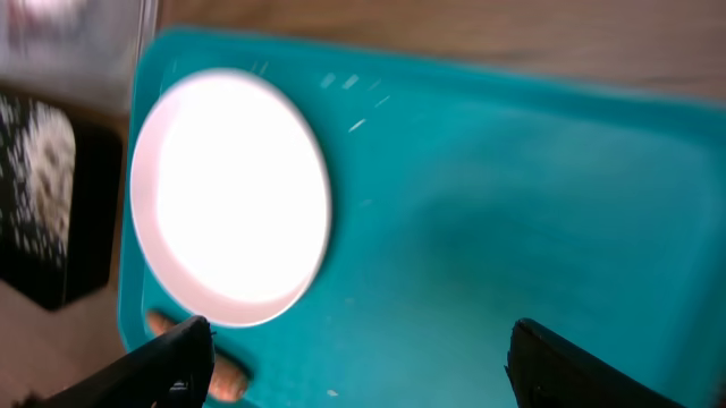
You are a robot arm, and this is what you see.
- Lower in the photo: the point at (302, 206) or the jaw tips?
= The jaw tips
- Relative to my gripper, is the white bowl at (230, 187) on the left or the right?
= left
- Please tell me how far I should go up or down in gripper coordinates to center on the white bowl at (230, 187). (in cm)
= down by 3.5
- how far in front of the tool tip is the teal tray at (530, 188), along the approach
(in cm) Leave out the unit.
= 12.1
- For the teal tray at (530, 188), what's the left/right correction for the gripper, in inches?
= right by 3.8
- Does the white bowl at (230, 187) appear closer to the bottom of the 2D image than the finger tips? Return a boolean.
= False
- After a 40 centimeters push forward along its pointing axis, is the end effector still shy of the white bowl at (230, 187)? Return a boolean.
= False
